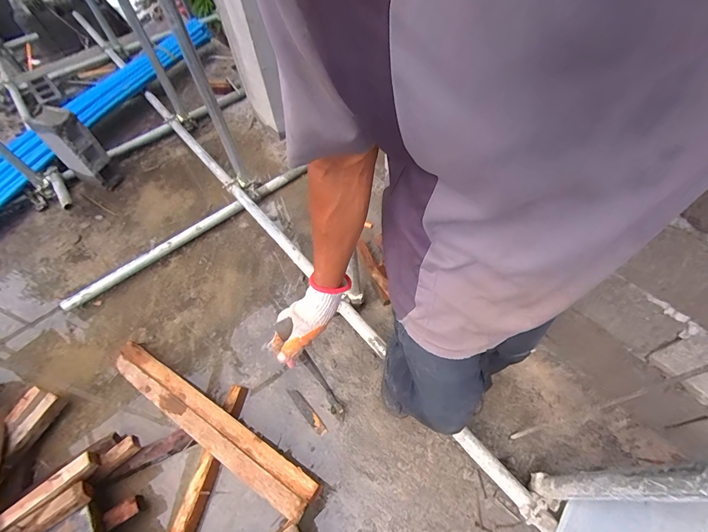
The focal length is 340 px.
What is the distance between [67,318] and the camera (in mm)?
1363

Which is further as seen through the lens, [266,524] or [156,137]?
[156,137]

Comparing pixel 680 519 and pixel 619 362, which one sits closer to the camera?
pixel 680 519

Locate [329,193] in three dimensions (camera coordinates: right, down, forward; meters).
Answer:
(-0.029, -0.086, 0.408)

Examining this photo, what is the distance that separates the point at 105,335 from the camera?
4.467ft

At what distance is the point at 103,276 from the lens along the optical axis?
4.717 ft

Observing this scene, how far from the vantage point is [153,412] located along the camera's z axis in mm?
1191

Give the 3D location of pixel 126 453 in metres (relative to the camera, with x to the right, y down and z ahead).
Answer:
(-0.687, 0.565, 1.036)

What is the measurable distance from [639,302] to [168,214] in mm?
1847

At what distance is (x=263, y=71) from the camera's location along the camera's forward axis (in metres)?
1.62

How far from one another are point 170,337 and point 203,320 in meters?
0.13

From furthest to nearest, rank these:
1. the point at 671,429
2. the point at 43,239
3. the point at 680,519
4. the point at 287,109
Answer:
the point at 43,239, the point at 671,429, the point at 680,519, the point at 287,109

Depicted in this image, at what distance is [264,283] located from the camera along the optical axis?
1443 millimetres

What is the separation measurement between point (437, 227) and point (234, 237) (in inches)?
52.71

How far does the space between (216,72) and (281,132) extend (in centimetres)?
106.6

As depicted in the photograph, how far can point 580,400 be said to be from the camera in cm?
111.2

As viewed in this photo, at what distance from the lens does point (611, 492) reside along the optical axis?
0.63 metres

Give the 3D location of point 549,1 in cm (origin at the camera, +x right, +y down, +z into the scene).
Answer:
(9.2, -12.4, 16.1)

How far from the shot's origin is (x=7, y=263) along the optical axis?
62.42 inches

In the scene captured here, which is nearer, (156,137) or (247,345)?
(247,345)

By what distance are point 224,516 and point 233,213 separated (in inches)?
46.95

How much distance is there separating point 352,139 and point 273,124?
1716mm

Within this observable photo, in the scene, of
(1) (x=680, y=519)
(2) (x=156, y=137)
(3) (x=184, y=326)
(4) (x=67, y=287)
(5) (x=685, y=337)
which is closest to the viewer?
(1) (x=680, y=519)
